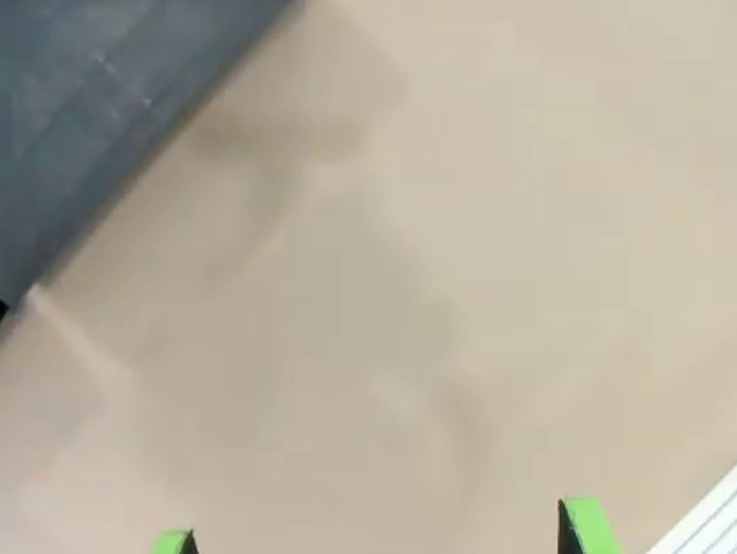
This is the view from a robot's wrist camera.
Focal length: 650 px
### Checking: how far is the surface at (476, 544) from my camera right now?
A: 38 centimeters
B: 59 centimeters
A

### Please report the distance between the lens and the stand at (11, 70).
A: 13 centimeters
B: 6 centimeters
C: 48 centimeters
D: 25 centimeters
D

### What's the depth to the surface at (97, 250)?
A: 33 centimeters
B: 24 centimeters
C: 17 centimeters
D: 12 centimeters
A

### What's nearer the camera in this picture, the surface at (49, 194) or the surface at (476, 190)?
A: the surface at (476, 190)
B: the surface at (49, 194)
B

### i need the depth for the surface at (307, 422)
A: 19 centimeters
B: 36 centimeters
C: 10 centimeters
B

### What's the depth of the surface at (27, 447) in this frame?
A: 50 centimeters
B: 34 centimeters
C: 24 centimeters
D: 16 centimeters
B

### How far does the camera sit from the surface at (173, 151)?
A: 18 centimeters
B: 9 centimeters
C: 33 centimeters
C

